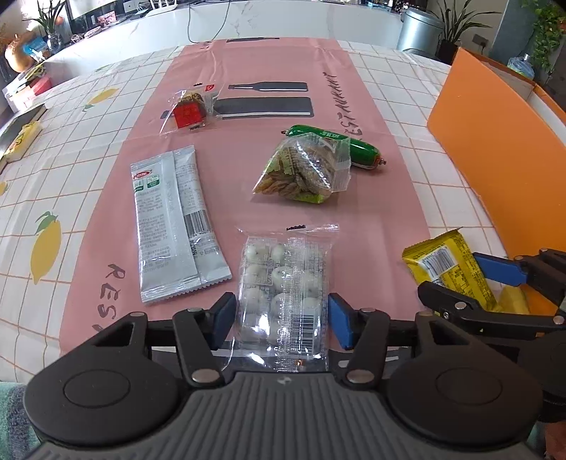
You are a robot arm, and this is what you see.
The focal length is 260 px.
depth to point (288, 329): 13.6 centimetres
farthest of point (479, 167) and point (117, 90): point (117, 90)
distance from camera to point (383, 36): 126.6 centimetres
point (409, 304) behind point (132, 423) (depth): 13.1 centimetres
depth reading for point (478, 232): 20.4 centimetres
